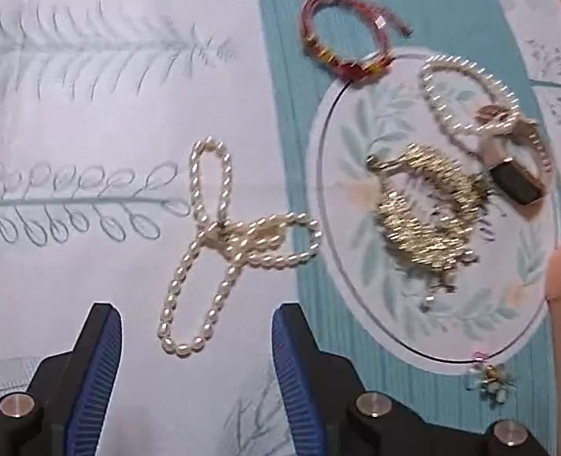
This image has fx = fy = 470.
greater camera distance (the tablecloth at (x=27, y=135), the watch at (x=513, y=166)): watch
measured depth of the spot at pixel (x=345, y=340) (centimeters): 22.7
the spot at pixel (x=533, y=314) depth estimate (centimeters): 27.7
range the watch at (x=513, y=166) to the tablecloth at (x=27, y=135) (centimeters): 27.5
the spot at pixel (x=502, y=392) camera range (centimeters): 25.4
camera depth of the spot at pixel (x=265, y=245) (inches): 8.7
